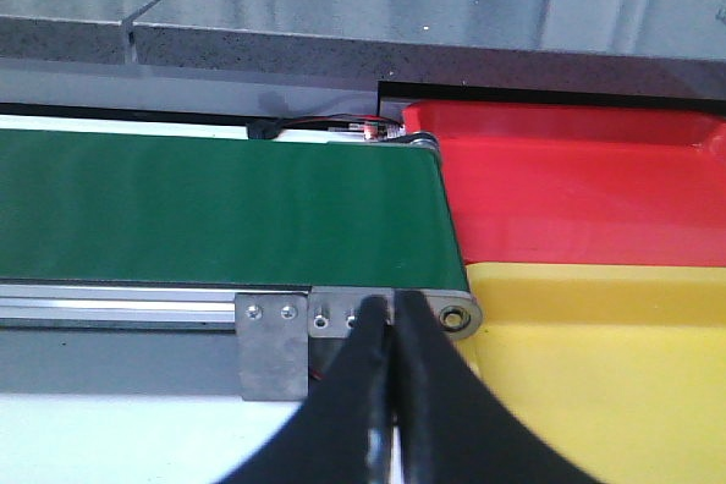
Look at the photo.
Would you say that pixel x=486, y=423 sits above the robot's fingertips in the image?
No.
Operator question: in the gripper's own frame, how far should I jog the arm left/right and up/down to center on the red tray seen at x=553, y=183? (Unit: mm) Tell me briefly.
Move 145mm to the right and 120mm down.
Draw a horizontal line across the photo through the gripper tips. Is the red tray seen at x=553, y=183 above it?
Yes.
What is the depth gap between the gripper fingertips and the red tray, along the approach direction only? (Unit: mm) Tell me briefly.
About 394mm along the axis.
